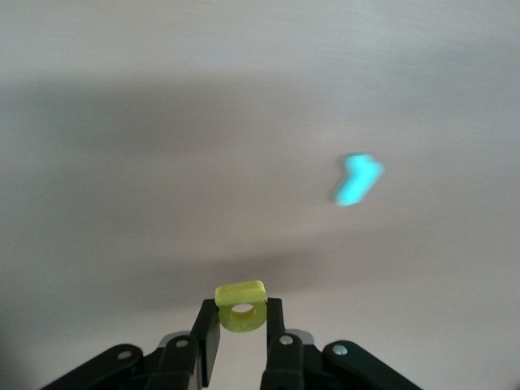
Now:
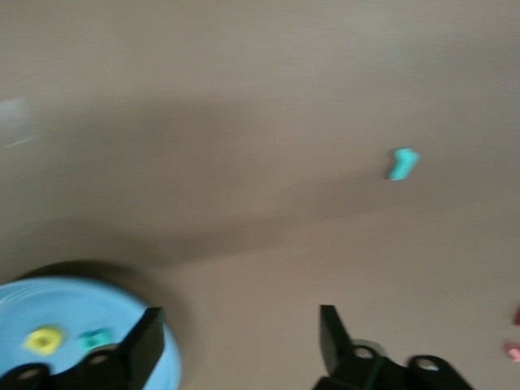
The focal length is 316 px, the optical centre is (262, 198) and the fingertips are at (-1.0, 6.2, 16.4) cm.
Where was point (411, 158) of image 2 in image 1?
[370, 171]
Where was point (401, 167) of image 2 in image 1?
[354, 184]
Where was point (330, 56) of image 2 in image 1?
out of view
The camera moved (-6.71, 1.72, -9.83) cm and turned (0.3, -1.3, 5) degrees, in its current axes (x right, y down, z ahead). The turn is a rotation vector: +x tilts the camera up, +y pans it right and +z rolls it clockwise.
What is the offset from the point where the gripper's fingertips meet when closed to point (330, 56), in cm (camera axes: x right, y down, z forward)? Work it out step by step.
Same point in image 1: out of view, so can't triangulate
Depth by eye ~ 23.4 cm
Right of the camera = (x - centre x) * depth / focal length = (330 - 262) * 23.4 / 316 = 5.0 cm
Down from the camera = (y - centre y) * depth / focal length = (56 - 198) * 23.4 / 316 = -10.5 cm
Offset = (right, down, depth) - fingertips = (5.0, -10.5, 23.4) - (-1.0, 6.2, 16.4) = (6.0, -16.7, 7.0) cm
Between the fingers? no
